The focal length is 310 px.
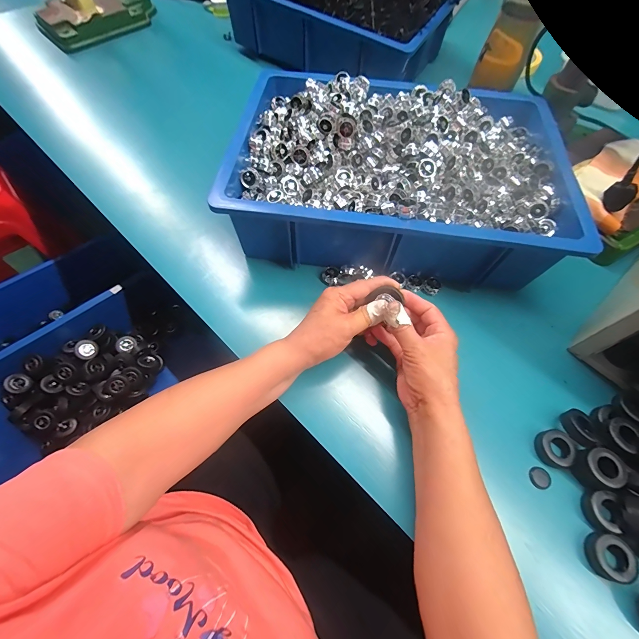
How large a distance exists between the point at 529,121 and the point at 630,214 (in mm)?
214

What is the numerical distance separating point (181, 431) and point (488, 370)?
379mm

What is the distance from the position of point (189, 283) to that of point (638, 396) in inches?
23.03

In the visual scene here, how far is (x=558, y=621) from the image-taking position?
0.280 meters

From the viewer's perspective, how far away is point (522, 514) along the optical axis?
1.044ft

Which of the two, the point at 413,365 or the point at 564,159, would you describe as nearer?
the point at 413,365

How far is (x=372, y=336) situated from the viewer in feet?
1.249

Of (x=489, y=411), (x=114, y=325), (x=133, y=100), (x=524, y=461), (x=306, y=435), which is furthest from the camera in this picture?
(x=133, y=100)

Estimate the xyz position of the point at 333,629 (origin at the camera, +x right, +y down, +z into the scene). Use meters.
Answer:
(0.019, 0.419, 0.417)

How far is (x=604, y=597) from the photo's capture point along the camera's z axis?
0.289m

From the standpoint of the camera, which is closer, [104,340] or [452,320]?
[452,320]

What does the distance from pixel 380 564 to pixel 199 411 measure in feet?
1.172

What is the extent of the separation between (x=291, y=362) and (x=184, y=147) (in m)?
0.998

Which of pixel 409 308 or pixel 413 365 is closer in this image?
pixel 413 365

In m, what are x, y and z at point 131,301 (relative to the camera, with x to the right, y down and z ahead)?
(-0.391, -0.037, 0.639)

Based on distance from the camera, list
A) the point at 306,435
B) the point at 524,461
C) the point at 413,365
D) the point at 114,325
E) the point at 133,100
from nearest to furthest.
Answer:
the point at 413,365 < the point at 524,461 < the point at 306,435 < the point at 114,325 < the point at 133,100

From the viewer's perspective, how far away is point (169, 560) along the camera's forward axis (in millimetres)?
253

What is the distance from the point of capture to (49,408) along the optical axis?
1.868 ft

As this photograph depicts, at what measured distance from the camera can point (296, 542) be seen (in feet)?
1.605

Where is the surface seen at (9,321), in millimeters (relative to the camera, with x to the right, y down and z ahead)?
(-1095, 9, 1088)

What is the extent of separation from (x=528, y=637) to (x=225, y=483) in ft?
1.453

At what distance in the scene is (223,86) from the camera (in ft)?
2.938

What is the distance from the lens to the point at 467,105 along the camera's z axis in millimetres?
475
